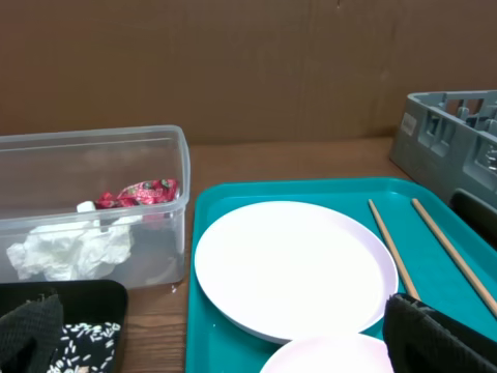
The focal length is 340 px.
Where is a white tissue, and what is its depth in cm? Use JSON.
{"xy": [70, 252], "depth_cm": 27.9}
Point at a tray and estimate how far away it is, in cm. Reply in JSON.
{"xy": [225, 350], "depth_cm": 26.4}
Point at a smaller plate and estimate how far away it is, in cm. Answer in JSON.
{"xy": [353, 352], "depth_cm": 21.6}
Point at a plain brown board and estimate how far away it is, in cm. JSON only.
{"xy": [247, 70], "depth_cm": 55.7}
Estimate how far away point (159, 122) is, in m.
0.601
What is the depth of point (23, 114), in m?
0.588
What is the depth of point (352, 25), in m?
0.528
